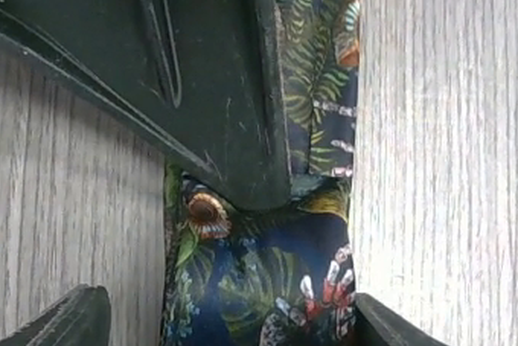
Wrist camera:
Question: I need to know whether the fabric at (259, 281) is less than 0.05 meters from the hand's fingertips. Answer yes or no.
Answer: yes

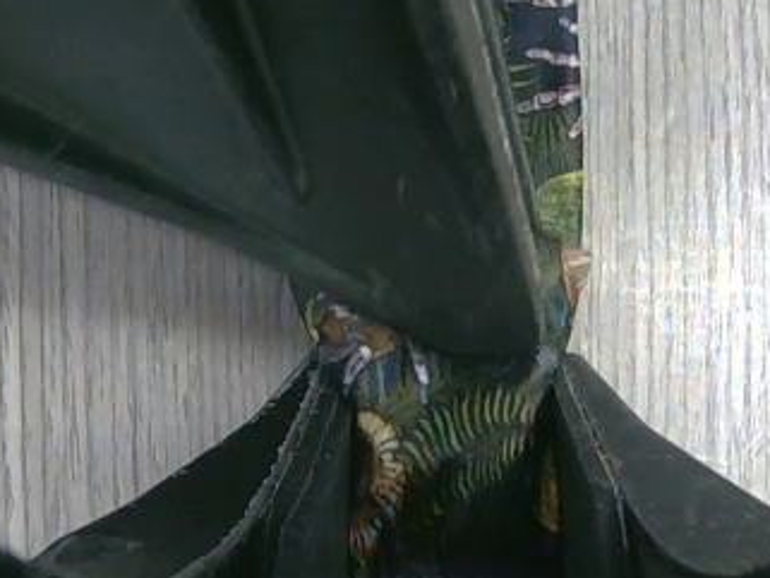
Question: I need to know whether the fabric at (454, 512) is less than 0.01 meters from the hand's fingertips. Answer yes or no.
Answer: no

